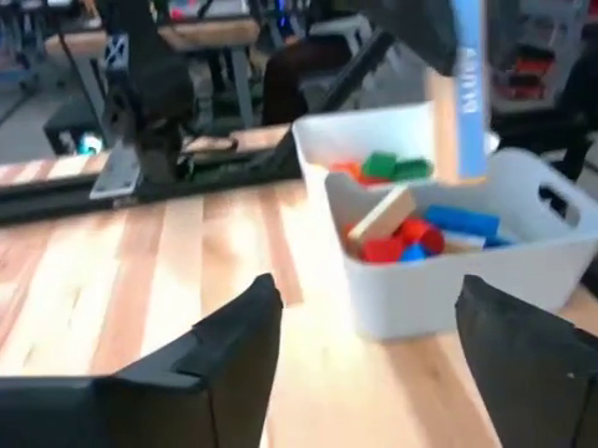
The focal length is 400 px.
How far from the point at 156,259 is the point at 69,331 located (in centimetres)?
9.9

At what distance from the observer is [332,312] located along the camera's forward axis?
0.330 m

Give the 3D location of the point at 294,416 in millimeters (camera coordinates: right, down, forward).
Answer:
(-2, 125, 260)

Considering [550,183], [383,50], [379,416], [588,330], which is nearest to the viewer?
[379,416]

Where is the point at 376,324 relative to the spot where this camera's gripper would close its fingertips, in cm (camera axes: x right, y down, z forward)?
(3.7, 5.2, 17.6)

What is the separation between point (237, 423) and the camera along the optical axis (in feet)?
0.238

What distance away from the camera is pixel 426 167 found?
1.551ft

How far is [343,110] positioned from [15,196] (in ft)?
1.379

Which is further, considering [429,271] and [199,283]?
[199,283]

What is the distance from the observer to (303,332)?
316 millimetres

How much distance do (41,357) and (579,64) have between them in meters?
0.692

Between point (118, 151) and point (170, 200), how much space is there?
5.44 inches

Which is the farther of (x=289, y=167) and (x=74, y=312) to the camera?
(x=289, y=167)

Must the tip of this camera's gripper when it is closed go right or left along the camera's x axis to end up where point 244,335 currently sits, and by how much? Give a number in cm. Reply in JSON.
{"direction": "left", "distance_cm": 2.9}

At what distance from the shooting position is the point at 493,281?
0.877 feet

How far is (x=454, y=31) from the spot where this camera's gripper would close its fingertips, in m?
0.098

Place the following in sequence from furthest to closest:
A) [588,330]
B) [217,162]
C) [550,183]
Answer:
[217,162], [550,183], [588,330]

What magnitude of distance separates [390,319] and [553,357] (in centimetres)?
22.3

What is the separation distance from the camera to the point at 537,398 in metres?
0.067

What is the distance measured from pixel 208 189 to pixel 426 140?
0.278m

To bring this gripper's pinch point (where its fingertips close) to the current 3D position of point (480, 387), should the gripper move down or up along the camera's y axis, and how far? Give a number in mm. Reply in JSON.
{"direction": "down", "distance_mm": 18}

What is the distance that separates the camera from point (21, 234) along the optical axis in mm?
474

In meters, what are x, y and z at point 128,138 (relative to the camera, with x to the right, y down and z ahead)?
(-0.191, -0.096, 0.470)

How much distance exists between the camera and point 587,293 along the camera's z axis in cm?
31.5

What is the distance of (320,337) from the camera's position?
30.9 centimetres

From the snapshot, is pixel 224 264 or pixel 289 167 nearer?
pixel 224 264

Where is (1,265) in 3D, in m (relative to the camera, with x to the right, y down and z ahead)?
(-0.299, 0.042, 0.428)
